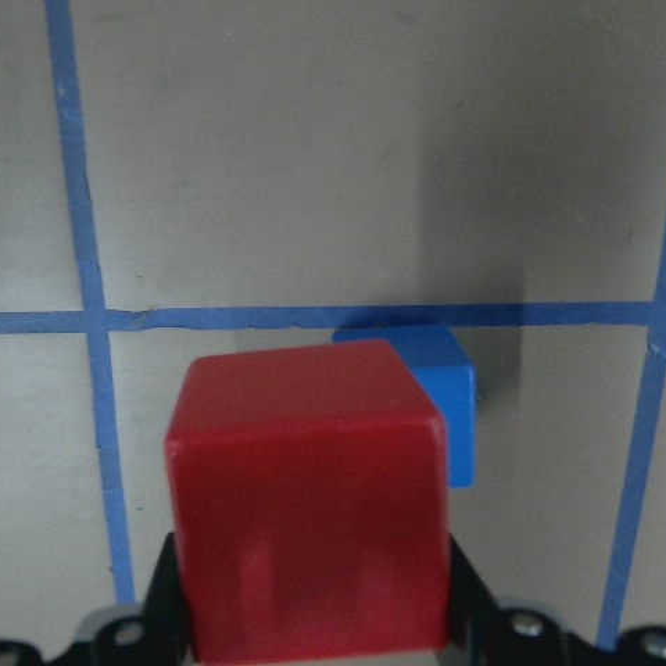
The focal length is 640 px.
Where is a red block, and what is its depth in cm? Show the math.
Pixel: (307, 465)
Endpoints: (175, 513), (446, 491)
Size in the image = sqrt((446 - 175)**2 + (513 - 491)**2) = 272 px
Real size ~ 5.0 cm
Distance = focal length * real size / size in the image = 640 * 5.0 / 272 = 11.8 cm
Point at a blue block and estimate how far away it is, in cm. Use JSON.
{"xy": [428, 350], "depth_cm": 24.4}
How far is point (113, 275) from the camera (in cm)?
27.6
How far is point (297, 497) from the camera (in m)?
0.117
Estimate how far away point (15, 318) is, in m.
0.285
